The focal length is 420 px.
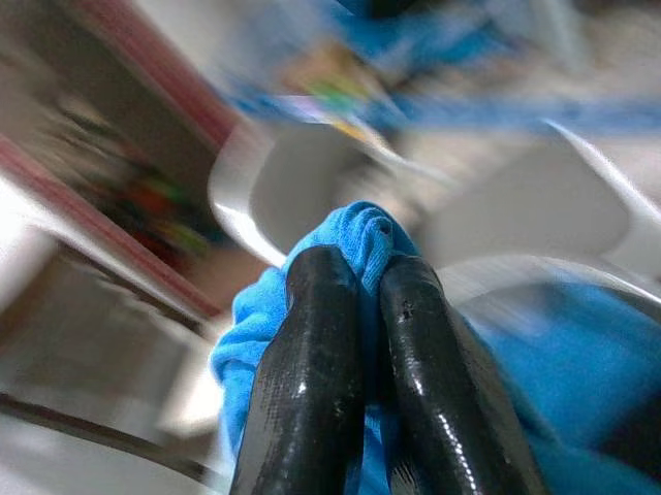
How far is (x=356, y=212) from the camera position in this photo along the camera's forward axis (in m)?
0.10

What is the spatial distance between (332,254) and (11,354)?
1.07 m

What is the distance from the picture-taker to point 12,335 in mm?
887

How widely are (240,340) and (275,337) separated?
52 mm

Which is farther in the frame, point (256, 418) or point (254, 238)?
point (254, 238)

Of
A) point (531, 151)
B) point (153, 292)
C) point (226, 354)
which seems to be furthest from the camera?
point (153, 292)

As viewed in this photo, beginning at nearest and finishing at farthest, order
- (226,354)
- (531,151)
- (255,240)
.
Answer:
(226,354)
(255,240)
(531,151)

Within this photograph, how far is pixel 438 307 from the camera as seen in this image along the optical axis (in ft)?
0.23

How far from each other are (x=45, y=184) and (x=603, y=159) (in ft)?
3.94

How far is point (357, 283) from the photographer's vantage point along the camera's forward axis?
81mm

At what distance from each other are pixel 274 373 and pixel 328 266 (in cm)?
2.4

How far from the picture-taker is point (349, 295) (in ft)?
0.24

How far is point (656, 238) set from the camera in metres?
0.54

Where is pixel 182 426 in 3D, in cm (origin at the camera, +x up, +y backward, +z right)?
(-41.5, -93.0, -34.3)

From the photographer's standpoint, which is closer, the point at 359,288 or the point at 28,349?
the point at 359,288

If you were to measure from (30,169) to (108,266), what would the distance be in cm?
29.3

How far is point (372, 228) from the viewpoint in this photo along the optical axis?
90 mm

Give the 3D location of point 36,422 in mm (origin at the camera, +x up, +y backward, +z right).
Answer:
(-365, -831, -603)

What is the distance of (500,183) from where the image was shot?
83.6 cm

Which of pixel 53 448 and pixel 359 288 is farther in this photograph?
pixel 53 448

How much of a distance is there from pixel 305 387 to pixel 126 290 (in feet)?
3.87

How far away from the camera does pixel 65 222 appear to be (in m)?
1.01

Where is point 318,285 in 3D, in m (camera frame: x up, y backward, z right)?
(-0.007, -0.074, -0.003)
